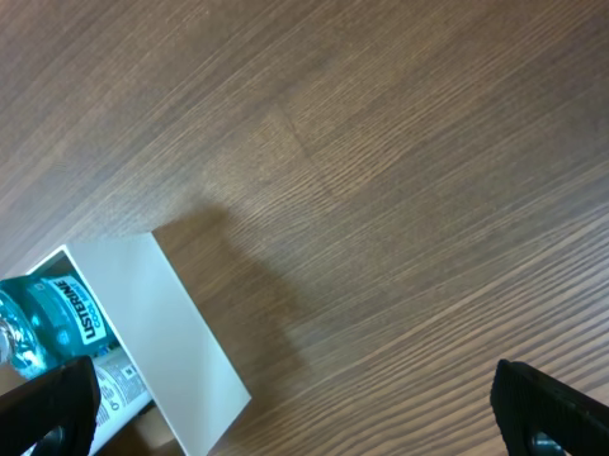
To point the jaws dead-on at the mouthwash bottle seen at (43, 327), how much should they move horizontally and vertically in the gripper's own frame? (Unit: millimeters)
Left 176 millimeters, down 103 millimeters.

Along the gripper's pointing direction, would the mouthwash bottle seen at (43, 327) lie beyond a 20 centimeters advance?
No.

